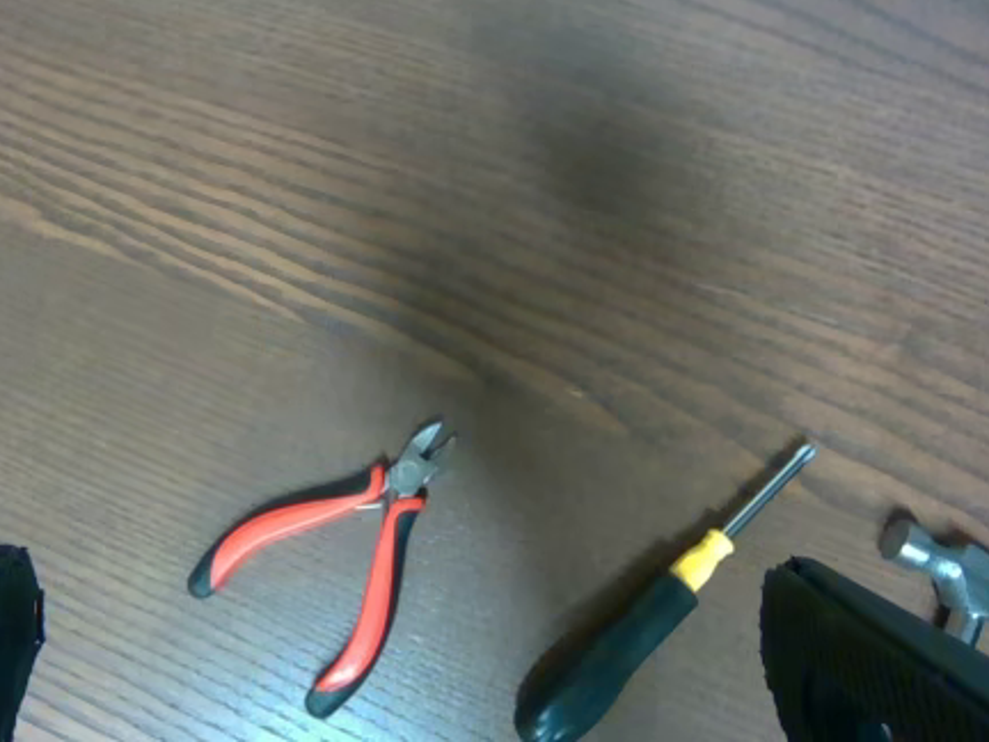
Q1. Forward distance along the approach axis, fingertips to the screwdriver @ [564, 704]? Report lengths in cm.
A1. 10.0 cm

Q2. In gripper terms, how much left/right and up/down until the tool tip points at the screwdriver @ [564, 704]? Report lengths in cm.
A2. 5.5 cm to the right / 15.3 cm down

Q3. How far does the pliers @ [390, 488] sit to either side of the jaws? Report lengths in cm.
A3. 0.5 cm to the left

Q4. What depth would a depth sensor at the camera report for the pliers @ [390, 488]? Report lengths in cm.
A4. 27.9 cm

